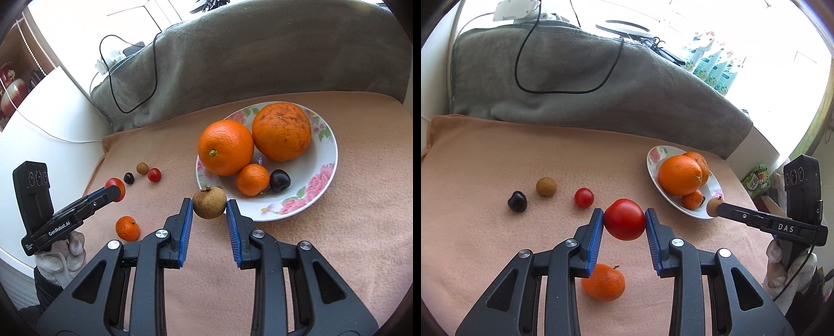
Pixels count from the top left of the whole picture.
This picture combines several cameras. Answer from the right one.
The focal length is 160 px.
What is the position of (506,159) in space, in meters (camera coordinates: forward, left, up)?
(0.195, 0.181, 0.019)

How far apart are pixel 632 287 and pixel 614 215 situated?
0.104m

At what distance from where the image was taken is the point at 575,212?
188 millimetres

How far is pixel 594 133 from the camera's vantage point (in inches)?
12.11

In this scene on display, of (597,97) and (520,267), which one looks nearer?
(520,267)

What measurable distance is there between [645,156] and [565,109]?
182 millimetres

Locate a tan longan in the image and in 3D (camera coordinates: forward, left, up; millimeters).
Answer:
[546, 186], at (178, 96, -18)

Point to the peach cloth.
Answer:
(485, 160)

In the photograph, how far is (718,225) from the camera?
0.846ft

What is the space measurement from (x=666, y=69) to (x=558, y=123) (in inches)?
8.87

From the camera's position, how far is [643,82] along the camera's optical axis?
244 mm

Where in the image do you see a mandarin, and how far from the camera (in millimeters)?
(605, 282), 110 millimeters

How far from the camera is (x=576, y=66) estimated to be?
20.4cm

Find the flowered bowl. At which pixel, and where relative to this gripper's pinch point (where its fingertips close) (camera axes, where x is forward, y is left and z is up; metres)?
[654,154], offset (0.171, -0.059, 0.067)

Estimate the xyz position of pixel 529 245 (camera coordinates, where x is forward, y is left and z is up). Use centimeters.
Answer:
(13.7, 10.4, -8.0)

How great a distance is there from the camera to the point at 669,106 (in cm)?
29.9

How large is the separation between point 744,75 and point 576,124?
0.913 meters

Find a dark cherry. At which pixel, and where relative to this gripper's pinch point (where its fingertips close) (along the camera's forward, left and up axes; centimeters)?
(517, 202), offset (1.9, 12.3, 0.0)

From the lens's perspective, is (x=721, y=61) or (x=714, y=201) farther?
(x=721, y=61)

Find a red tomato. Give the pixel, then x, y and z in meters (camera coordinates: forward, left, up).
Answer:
[624,219], at (0.106, 0.000, -0.033)

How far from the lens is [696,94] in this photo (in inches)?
11.43

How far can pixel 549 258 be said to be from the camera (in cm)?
6.9

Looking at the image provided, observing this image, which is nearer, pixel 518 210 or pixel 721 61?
pixel 518 210
